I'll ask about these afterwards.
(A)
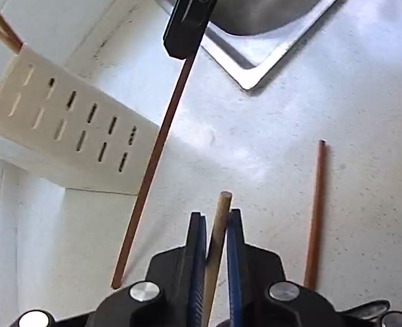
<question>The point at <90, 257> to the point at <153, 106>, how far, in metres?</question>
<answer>~0.189 metres</answer>
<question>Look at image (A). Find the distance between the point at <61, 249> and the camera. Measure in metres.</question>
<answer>Estimated at 0.437 metres.</answer>
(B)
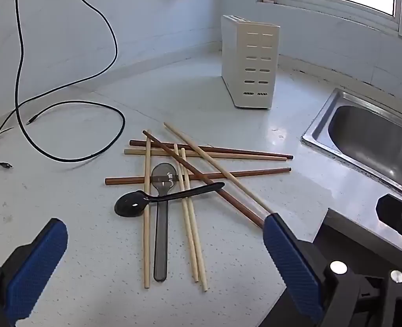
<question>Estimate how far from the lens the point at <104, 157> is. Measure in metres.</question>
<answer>About 0.338 metres from the camera.</answer>
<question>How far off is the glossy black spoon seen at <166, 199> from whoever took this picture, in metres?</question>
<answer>Maybe 0.268 metres.</answer>
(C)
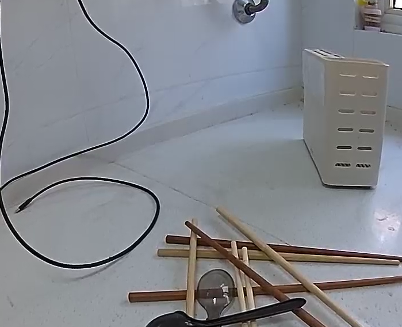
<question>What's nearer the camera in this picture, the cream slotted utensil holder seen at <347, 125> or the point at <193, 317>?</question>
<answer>The point at <193, 317> is nearer the lens.</answer>
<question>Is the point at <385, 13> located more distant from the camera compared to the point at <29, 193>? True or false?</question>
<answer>true</answer>
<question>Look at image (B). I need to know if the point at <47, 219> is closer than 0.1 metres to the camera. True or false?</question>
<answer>false</answer>
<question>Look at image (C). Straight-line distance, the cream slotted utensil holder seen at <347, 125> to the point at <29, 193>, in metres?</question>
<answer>0.468 metres</answer>
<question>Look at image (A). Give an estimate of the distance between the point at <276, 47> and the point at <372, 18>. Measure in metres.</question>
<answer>I'd say 0.090 metres.</answer>
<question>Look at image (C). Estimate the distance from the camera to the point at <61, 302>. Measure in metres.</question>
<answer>That's 0.291 metres.</answer>
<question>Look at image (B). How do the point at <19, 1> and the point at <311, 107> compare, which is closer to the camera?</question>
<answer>The point at <19, 1> is in front.</answer>
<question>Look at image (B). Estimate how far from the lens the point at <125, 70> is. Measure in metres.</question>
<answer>It's roughly 0.598 metres from the lens.</answer>
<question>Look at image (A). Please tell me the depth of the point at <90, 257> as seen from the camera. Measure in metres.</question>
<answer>I'd say 0.380 metres.</answer>
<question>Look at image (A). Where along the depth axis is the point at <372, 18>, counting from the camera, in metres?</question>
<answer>0.236 metres, roughly.</answer>
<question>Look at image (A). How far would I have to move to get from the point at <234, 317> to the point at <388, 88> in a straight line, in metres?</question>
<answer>0.195 metres or so.</answer>
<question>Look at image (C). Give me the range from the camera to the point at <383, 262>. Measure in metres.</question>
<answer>The point at <383, 262> sits about 0.296 metres away.</answer>
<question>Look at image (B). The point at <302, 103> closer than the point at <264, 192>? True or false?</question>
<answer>false</answer>
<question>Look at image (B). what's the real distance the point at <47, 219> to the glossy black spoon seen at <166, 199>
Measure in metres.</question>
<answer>Roughly 0.148 metres.</answer>
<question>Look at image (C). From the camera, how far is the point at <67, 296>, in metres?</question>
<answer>The depth is 0.299 metres.</answer>
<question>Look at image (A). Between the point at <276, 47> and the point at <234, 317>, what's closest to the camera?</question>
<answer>It's the point at <234, 317>.</answer>
